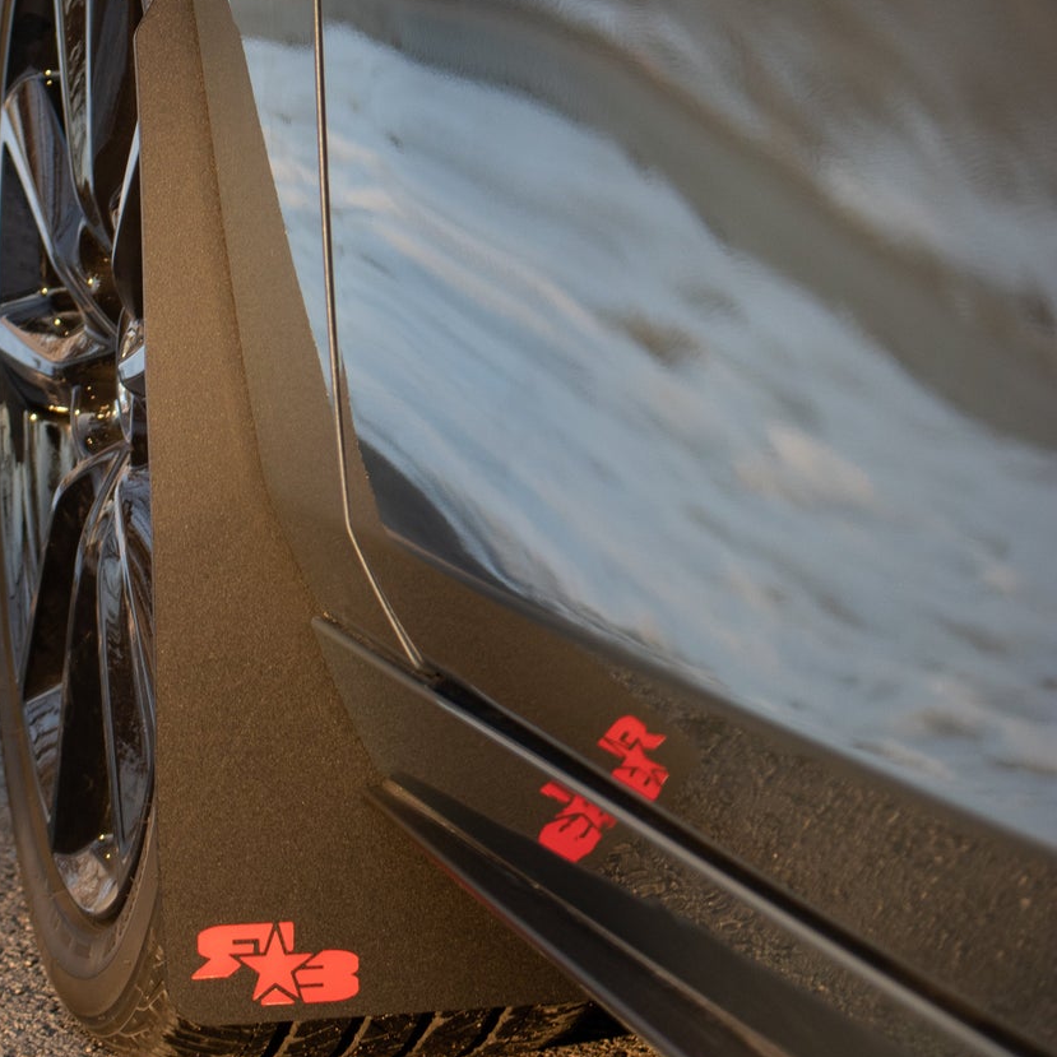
<question>How far is the mud flap at (264, 667) from where the picture was taken? Reply in plain English.</question>
<answer>Somewhere near 161 cm.</answer>
<question>How far is the red logo on mud flap at (278, 963) from where the picture was taken? Reply in plain English.</question>
<answer>Somewhere near 160 cm.</answer>
<question>How far is the tire from where the picture was taken? Reply in plain English.</question>
<answer>Somewhere near 183 cm.</answer>
<question>How far is the surface at (292, 828) from where the picture was taken? Reply in plain English.</question>
<answer>Somewhere near 160 cm.</answer>
<question>How far is the surface at (1018, 622) from where the picture was taken? Reply in plain English.</question>
<answer>Somewhere near 115 cm.</answer>
